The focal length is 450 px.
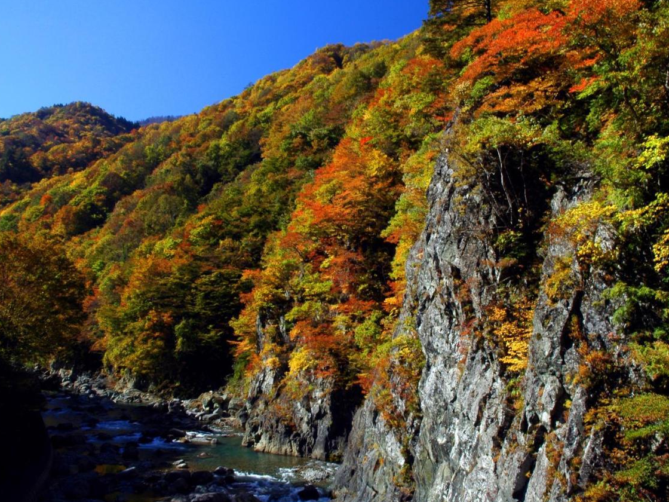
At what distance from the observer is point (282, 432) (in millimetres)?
26746

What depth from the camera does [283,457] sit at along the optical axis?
85.2ft

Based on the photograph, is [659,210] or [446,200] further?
[446,200]

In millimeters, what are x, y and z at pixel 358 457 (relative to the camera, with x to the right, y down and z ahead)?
(1010, 8789, 19100)

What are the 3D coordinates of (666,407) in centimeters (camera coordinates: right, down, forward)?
(536, 253, 712)

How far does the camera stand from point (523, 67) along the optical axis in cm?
1589

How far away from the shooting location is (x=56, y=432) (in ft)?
99.1

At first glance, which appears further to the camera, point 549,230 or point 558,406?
point 549,230

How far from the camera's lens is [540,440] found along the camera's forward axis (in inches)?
374

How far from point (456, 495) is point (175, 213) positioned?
64.4 metres

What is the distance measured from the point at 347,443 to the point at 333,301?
26.1 ft

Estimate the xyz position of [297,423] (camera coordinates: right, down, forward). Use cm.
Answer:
(-214, 1007, 2629)

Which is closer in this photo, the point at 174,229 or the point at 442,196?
the point at 442,196

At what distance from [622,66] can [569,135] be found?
11.0 ft

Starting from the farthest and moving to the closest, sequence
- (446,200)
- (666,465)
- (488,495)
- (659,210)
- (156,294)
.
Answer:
1. (156,294)
2. (446,200)
3. (488,495)
4. (659,210)
5. (666,465)

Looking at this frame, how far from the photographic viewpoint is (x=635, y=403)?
753 centimetres

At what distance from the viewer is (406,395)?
16.4 m

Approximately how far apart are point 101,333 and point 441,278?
52709 millimetres

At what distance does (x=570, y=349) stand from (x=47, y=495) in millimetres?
21305

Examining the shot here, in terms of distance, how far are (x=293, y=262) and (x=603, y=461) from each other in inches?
969

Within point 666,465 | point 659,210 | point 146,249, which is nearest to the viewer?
point 666,465

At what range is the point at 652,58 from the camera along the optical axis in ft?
31.5

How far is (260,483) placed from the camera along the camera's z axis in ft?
72.0
